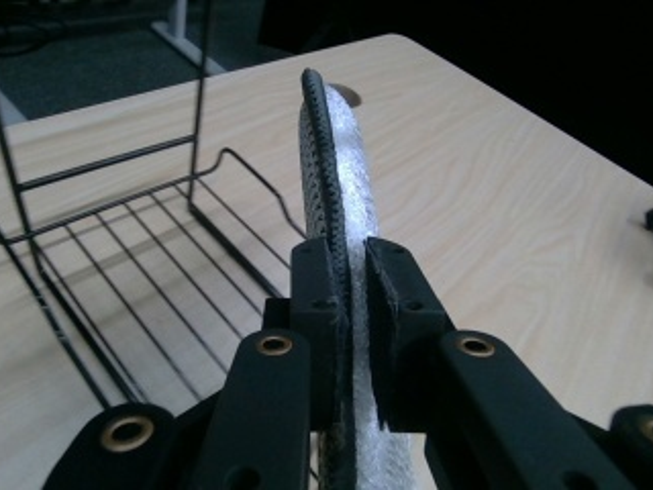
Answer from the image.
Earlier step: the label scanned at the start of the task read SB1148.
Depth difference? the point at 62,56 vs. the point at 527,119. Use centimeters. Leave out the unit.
87.5
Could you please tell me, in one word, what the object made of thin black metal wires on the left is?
Rack
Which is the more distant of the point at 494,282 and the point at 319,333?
point at 494,282
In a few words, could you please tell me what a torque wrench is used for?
Tightening bolts to a set torque
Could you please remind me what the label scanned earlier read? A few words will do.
It read SB1148
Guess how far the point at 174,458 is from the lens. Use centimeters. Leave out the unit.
5.5
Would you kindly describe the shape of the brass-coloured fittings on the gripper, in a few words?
Round, like small rings
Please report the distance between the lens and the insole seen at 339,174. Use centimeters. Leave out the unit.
12.8
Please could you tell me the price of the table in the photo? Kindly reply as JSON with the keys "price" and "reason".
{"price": null, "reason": "The price can't be told from the photo."}
